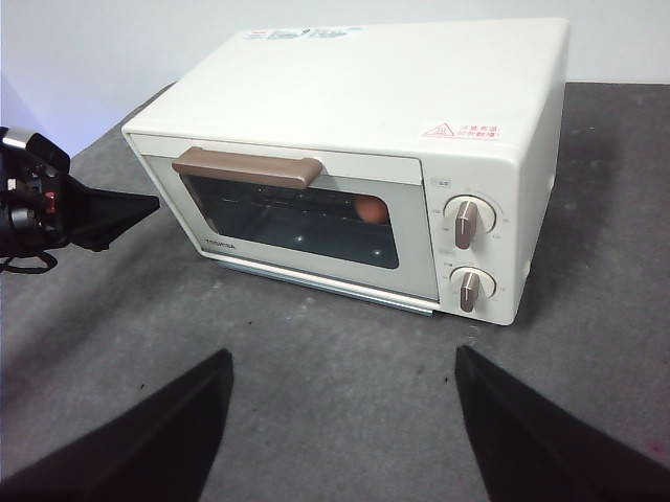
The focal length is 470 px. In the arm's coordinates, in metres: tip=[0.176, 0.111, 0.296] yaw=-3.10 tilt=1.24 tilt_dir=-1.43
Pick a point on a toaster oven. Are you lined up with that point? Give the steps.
Toaster oven: at (369, 162)
Spot straight below the gripper: below the image
Error right in the image ~ -0.003 m
Error up in the image ~ 0.226 m
Image right, in the arm's axes = (cos(yaw), sin(yaw)) = (cos(-3.10), sin(-3.10)) = (-0.999, -0.042)
Image up, in the arm's axes = (-sin(yaw), cos(yaw)) = (0.042, -0.999)
Move = error right * image right + error up * image up = -0.003 * (-0.999, -0.042) + 0.226 * (0.042, -0.999) = (0.012, -0.226) m
Goal = tip + move = (0.176, 0.111) + (0.012, -0.226) = (0.188, -0.115) m
Distance to move = sqrt(0.012**2 + (-0.226)**2) = 0.226 m
Lined up (within 0.02 m)? 0.226 >= 0.02, so no
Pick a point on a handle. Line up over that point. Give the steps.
Handle: at (287, 173)
Spot straight below the gripper: below the image
Error right in the image ~ -0.064 m
Error up in the image ~ 0.232 m
Image right, in the arm's axes = (cos(yaw), sin(yaw)) = (cos(-3.10), sin(-3.10)) = (-0.999, -0.042)
Image up, in the arm's axes = (-sin(yaw), cos(yaw)) = (0.042, -0.999)
Move = error right * image right + error up * image up = -0.064 * (-0.999, -0.042) + 0.232 * (0.042, -0.999) = (0.074, -0.229) m
Goal = tip + move = (0.176, 0.111) + (0.074, -0.229) = (0.250, -0.118) m
Distance to move = sqrt(0.074**2 + (-0.229)**2) = 0.241 m
Lined up before moving (within 0.02 m)? 0.241 >= 0.02, so no
